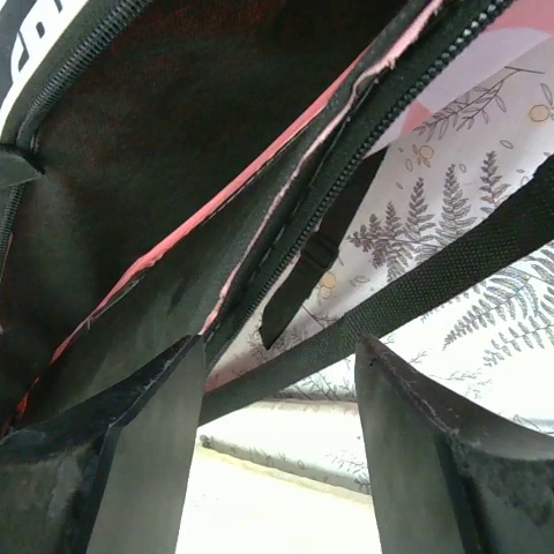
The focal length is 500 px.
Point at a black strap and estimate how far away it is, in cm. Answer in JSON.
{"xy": [317, 254], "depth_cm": 30.1}
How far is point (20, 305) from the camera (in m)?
0.212
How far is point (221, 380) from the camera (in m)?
0.342
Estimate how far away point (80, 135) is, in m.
0.158
